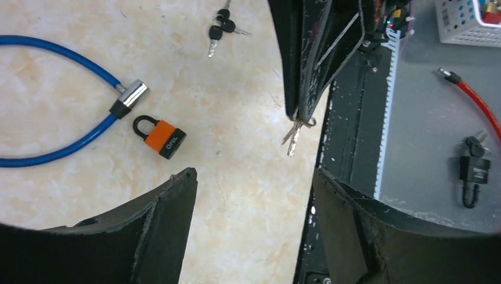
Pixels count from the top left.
Splitting the photo into two halves along a vertical line through the gripper, is the lock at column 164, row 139 missing from the right or left part?
A. left
B. right

B

For the quickest grab of the lock, should the gripper parked at the right or left edge of the picture be used?
A. left
B. right

A

